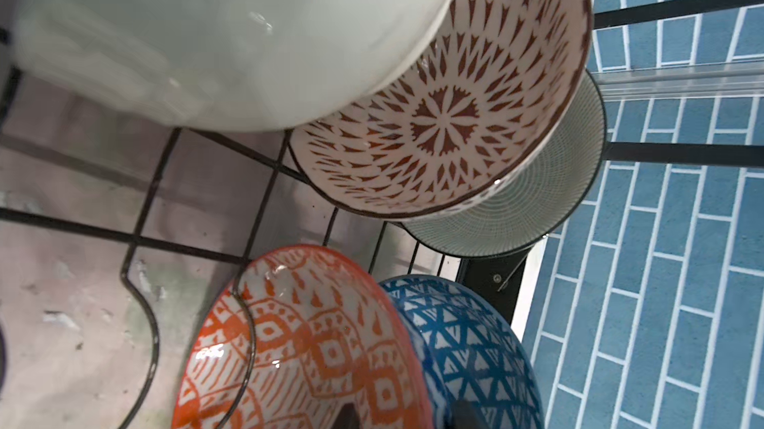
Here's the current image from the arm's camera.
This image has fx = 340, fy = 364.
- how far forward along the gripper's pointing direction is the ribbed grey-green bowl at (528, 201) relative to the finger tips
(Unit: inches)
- 3.8 inches in the pointing direction.
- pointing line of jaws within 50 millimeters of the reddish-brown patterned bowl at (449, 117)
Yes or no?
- no
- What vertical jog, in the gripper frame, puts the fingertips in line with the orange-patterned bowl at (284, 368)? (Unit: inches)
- Go 0.9 inches down.
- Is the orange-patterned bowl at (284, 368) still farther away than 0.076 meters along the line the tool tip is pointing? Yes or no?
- no
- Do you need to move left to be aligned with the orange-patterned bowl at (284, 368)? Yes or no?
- yes
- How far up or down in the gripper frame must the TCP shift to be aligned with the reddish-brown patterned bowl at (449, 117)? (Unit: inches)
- You'd move 2.2 inches up.
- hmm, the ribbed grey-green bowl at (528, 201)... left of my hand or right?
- Easy: right.
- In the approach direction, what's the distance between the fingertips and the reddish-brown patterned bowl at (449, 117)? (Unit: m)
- Something like 0.102 meters.
